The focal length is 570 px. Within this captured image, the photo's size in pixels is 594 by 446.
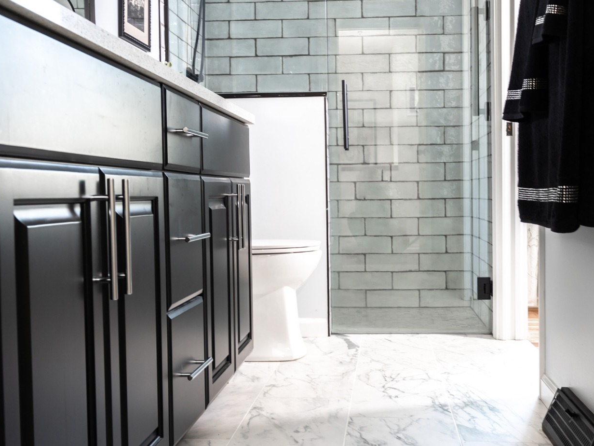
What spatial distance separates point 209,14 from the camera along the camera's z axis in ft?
9.41

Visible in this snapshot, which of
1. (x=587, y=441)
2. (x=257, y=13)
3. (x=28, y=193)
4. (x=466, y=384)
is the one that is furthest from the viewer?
(x=257, y=13)

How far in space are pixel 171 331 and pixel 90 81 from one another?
1.89 ft

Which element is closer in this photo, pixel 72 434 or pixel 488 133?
pixel 72 434

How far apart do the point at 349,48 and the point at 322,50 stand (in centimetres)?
14

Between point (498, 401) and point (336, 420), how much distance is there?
0.56m

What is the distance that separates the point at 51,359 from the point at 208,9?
7.88 ft

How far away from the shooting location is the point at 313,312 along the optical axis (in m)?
2.85

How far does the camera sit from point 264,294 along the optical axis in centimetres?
243

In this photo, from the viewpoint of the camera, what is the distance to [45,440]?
80cm

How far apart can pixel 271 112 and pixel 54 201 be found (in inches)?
82.2

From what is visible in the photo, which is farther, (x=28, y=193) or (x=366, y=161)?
(x=366, y=161)

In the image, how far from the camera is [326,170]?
281 centimetres

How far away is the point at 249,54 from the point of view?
286cm

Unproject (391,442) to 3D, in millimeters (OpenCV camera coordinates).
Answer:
(262, 610, 1562)

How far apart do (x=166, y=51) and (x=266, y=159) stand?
2.31ft

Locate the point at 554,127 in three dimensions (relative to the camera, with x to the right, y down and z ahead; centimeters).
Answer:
(65, -24, 139)

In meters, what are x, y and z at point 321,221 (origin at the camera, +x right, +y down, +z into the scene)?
(0.12, -0.01, 2.83)

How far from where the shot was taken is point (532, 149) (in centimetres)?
159

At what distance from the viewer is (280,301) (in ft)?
7.95

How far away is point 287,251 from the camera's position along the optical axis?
2.37 m

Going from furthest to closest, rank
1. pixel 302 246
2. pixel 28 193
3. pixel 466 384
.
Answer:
pixel 302 246 > pixel 466 384 > pixel 28 193

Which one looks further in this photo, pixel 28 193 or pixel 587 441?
pixel 587 441
